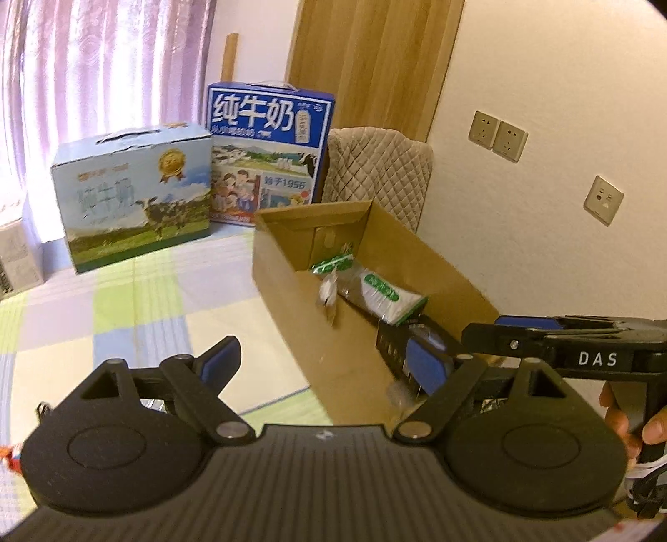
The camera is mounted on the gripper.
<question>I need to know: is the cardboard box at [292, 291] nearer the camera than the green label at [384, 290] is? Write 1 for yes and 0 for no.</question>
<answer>1</answer>
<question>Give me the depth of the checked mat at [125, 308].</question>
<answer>0.395m.</answer>
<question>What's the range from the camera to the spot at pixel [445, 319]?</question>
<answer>0.424m.</answer>
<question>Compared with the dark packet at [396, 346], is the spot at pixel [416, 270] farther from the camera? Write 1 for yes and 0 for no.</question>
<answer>1</answer>
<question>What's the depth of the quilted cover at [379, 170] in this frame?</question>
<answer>0.777m.</answer>
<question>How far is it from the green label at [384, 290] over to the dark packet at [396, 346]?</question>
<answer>0.095m.</answer>
